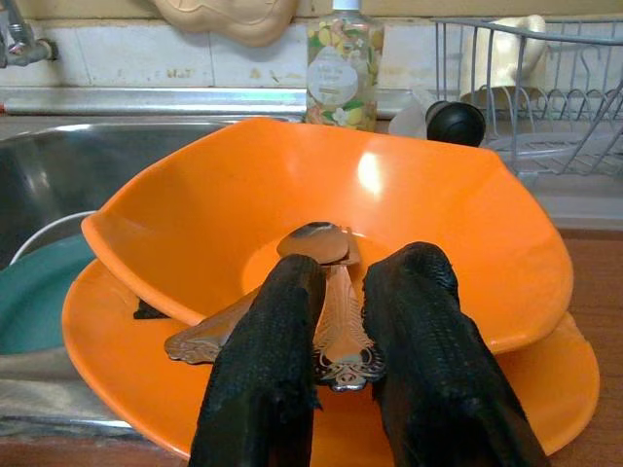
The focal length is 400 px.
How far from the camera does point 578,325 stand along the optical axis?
0.201m

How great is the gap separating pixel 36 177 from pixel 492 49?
558mm

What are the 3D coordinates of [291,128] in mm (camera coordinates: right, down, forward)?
(-13, -65, 259)

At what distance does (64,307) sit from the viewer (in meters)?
0.172

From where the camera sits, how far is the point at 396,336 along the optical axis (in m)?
0.070

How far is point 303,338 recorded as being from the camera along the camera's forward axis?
6.8 cm

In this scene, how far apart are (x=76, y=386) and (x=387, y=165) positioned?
202 mm

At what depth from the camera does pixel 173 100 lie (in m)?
0.549

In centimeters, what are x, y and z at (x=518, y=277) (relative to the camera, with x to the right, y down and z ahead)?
(8.2, 2.0, 15.4)

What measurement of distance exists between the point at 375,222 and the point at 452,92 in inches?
13.35

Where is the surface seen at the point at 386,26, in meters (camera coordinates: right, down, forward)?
(0.099, -0.261, 0.506)

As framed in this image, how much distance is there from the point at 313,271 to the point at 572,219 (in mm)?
263

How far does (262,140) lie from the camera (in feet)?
0.831

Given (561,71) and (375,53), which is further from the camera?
(561,71)

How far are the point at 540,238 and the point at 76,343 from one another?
19.5 centimetres

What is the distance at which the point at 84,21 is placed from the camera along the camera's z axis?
0.545 metres

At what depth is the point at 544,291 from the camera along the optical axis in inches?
5.34

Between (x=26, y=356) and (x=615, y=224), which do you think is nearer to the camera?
(x=26, y=356)

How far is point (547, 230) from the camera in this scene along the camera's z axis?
0.538 ft

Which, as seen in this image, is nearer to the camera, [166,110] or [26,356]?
[26,356]

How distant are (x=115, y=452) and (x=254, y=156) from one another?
6.68 inches

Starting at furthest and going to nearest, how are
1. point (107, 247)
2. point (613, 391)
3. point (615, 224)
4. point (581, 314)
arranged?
1. point (615, 224)
2. point (581, 314)
3. point (613, 391)
4. point (107, 247)

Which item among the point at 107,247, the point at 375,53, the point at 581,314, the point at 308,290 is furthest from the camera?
the point at 375,53
